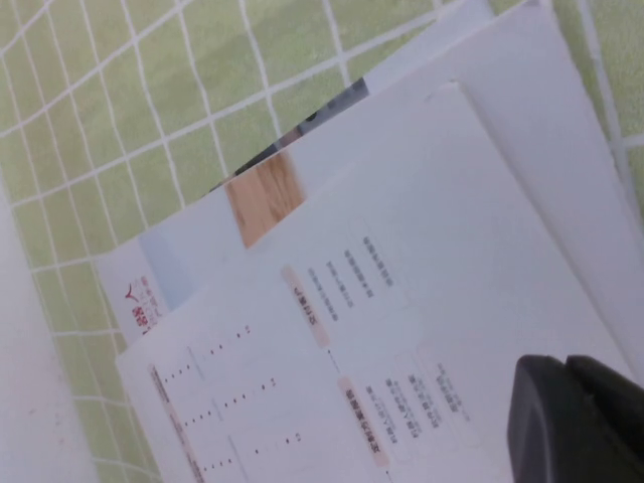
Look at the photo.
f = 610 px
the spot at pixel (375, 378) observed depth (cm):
22.4
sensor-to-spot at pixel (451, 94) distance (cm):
17.6
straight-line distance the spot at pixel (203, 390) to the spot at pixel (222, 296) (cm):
6.2
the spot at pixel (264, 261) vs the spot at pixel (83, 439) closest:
spot at pixel (264, 261)
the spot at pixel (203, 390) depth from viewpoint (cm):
31.5
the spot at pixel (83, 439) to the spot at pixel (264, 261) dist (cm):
29.4
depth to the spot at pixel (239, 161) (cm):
25.7
